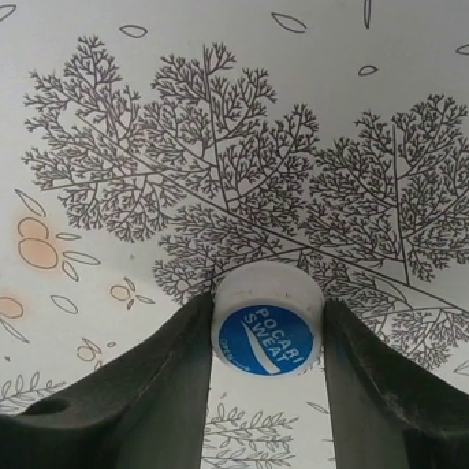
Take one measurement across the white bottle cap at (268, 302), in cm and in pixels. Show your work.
Actual size ≈ 3.0 cm
Opposite edges: (263, 376), (271, 262)
Size in the image = √((271 − 263)² + (376 − 262)²) = 114 px
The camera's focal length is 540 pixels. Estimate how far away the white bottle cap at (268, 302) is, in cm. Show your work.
Depth = focal length × actual size / size in the image = 540 × 3.0 / 114 = 14.2 cm
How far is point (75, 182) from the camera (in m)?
0.134
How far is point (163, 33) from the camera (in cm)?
11.4
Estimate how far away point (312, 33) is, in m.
0.112
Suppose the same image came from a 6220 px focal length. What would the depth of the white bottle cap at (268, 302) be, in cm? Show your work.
Depth = focal length × actual size / size in the image = 6220 × 3.0 / 114 = 163.7 cm
